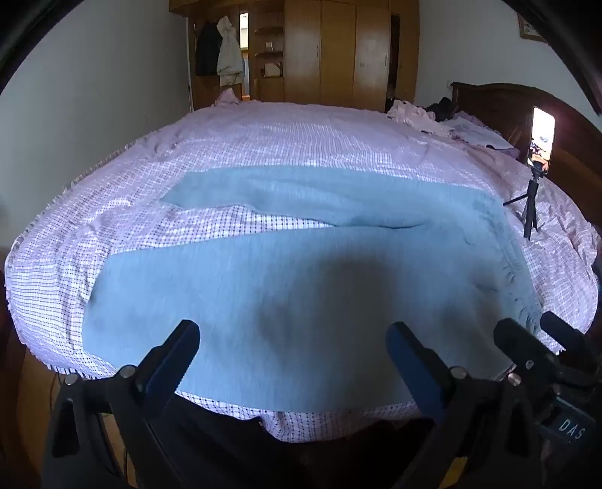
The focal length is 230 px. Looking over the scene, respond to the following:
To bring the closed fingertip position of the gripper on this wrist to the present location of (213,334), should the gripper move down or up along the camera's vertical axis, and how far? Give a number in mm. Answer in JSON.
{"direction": "down", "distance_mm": 37}

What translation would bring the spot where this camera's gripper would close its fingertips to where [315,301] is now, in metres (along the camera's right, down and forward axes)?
(0.022, 0.008, 0.082)

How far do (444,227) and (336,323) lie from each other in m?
0.223

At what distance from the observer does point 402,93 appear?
195.2cm

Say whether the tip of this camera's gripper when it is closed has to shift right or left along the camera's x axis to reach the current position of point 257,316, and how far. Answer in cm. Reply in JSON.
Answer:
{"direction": "left", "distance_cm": 3.1}

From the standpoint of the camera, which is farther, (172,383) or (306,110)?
(306,110)

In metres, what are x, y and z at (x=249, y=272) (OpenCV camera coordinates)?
(-0.042, 0.017, 0.226)

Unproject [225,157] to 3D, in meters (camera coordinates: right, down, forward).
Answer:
(-0.141, -0.212, 0.448)

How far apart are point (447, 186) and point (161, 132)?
3.157ft

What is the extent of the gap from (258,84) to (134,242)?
2.922 meters

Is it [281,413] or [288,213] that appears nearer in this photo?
[281,413]

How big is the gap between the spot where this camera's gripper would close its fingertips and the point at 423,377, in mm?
82

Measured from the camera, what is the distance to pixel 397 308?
20.8 cm

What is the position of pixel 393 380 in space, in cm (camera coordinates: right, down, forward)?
(9.1, 11.2, 16.9)

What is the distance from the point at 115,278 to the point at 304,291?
22.4 cm

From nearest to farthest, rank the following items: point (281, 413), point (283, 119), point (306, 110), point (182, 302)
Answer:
point (281, 413), point (182, 302), point (283, 119), point (306, 110)

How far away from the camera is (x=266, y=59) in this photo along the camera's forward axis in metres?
2.050

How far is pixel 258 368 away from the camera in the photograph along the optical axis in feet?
0.585

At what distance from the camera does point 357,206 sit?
0.300 m

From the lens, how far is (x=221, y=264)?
231 millimetres

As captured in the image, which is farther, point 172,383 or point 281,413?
point 281,413

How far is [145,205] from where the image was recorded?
31.6 cm

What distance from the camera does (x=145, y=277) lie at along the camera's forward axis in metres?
0.221

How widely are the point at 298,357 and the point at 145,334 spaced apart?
0.491 feet

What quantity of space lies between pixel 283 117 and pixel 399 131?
1.662ft

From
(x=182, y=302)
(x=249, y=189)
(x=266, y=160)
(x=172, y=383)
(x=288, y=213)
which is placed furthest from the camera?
(x=266, y=160)

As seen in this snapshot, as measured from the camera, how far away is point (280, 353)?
186 millimetres
